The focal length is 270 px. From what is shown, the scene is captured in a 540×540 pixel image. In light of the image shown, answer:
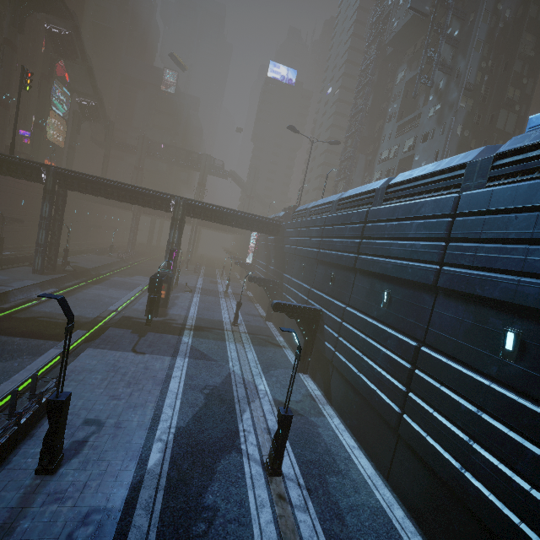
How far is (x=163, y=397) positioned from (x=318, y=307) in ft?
37.2

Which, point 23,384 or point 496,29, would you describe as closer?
point 23,384

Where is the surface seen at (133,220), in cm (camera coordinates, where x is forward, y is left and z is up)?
(6372, 3216, 1165)

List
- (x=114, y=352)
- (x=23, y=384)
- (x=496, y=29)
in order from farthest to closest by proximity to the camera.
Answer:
1. (x=496, y=29)
2. (x=114, y=352)
3. (x=23, y=384)

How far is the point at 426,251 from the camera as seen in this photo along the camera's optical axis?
36.4 ft

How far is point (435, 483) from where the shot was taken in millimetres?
9109

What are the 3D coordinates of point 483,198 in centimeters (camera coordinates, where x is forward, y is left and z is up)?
(916, -723, 242)

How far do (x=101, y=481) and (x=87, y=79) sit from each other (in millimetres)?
72381

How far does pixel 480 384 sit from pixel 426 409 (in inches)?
93.0

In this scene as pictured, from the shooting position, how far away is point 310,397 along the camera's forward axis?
16.5 meters

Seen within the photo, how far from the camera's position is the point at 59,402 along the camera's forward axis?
833 centimetres

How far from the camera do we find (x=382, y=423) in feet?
39.2

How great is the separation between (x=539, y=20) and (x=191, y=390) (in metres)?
51.8

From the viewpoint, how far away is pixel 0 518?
711 centimetres

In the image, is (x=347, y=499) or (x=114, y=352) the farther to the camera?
(x=114, y=352)

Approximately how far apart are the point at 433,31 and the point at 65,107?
263 ft

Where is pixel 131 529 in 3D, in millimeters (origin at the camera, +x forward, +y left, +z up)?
(7504, 3857, -7211)

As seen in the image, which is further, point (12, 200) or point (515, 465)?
point (12, 200)

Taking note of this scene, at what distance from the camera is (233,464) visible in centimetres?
1041

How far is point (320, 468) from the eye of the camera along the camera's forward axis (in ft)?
36.5

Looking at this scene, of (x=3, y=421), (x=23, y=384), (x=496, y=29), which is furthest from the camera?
(x=496, y=29)

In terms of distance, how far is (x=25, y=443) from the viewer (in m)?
9.42

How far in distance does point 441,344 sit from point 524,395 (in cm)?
266
